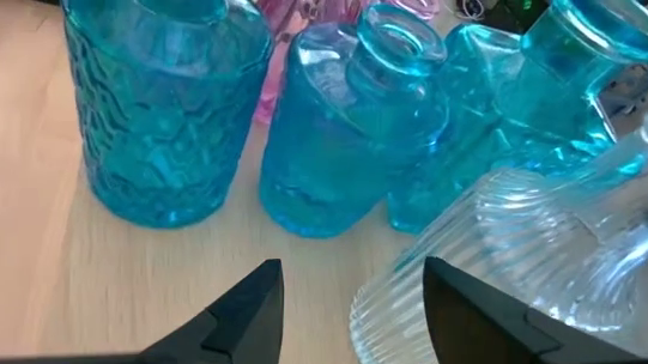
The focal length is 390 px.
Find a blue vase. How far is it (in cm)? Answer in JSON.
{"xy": [169, 55], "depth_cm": 11.0}
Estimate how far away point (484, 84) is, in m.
0.15
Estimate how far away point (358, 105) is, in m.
0.13
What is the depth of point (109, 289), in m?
0.14
